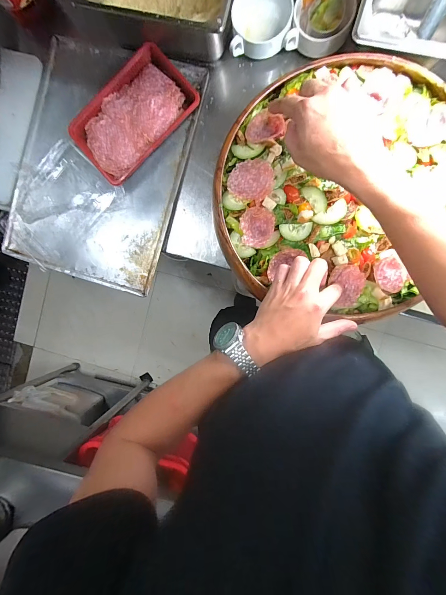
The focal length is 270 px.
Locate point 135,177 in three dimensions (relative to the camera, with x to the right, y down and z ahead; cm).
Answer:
(-17.4, -24.0, 54.2)

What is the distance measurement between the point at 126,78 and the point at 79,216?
0.275 meters

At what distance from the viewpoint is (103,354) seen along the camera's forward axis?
1.551 metres

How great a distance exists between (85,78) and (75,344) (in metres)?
1.361

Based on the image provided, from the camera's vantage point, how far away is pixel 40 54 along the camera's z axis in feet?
1.847

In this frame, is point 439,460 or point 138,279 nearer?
point 439,460

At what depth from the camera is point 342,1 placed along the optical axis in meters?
0.453

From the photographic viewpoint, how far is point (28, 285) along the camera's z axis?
1.548 meters

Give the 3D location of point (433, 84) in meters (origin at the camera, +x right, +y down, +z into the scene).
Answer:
(0.280, -0.284, 0.361)

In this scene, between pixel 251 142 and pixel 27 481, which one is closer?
pixel 251 142

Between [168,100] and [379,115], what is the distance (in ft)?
1.189

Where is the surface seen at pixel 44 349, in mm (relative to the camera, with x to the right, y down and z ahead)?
(-1029, 302, 1562)

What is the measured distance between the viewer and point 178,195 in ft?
1.758

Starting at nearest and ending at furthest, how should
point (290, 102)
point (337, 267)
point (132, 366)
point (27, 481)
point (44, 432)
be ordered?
point (290, 102)
point (337, 267)
point (27, 481)
point (44, 432)
point (132, 366)

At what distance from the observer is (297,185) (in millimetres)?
392

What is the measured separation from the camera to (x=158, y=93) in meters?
0.503

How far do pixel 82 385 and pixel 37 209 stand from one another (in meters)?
1.175

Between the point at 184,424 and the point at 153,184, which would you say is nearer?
the point at 184,424

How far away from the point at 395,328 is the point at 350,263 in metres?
1.292

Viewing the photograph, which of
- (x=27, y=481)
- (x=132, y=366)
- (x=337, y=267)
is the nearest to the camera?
(x=337, y=267)

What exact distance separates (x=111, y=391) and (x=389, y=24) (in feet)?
5.190

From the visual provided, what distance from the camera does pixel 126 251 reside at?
55.6cm

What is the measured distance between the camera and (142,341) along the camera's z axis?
5.025 feet
